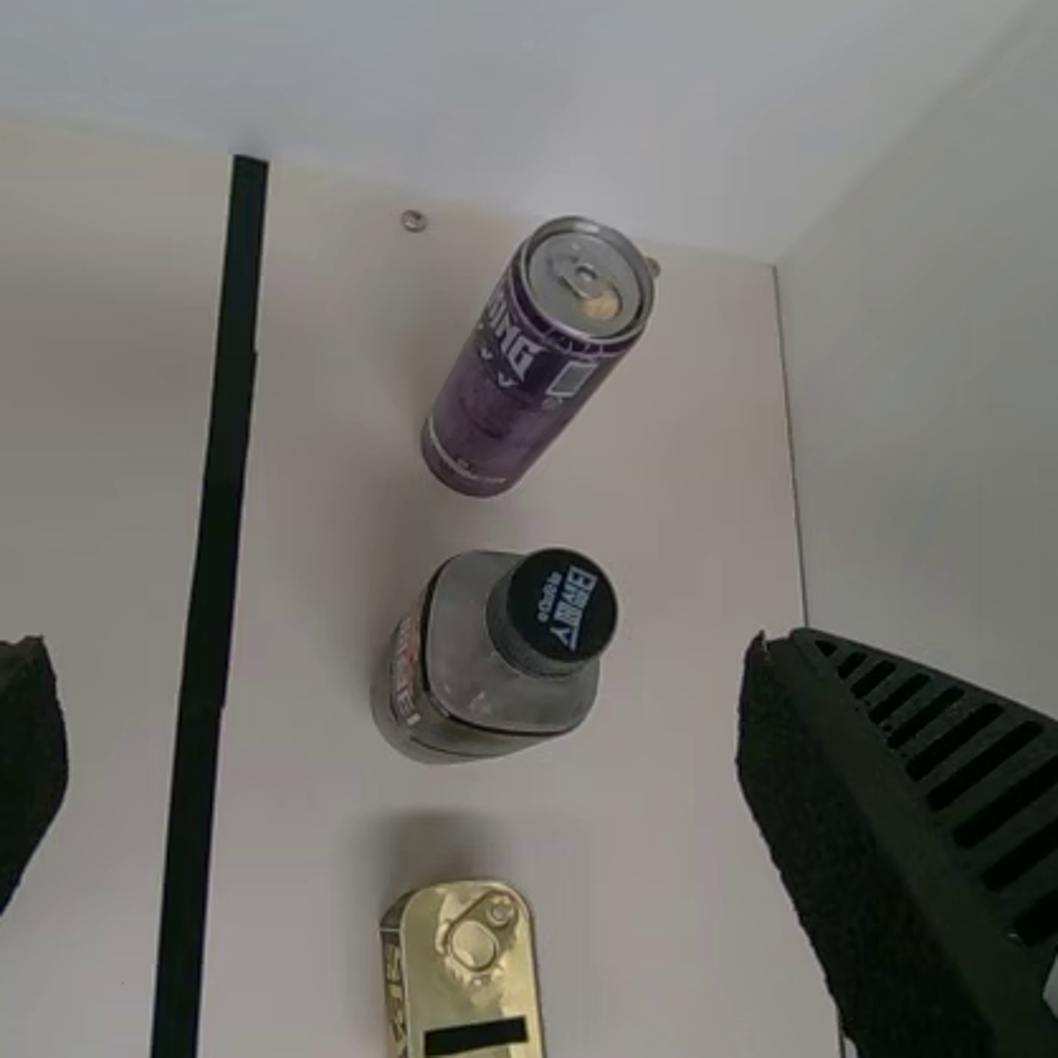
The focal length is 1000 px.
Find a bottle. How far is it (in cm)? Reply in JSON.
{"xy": [489, 674], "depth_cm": 33.7}
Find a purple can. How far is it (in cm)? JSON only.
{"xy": [568, 310], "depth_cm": 36.9}
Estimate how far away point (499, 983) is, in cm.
39.4
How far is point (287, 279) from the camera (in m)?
0.509
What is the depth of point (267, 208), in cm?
51.8
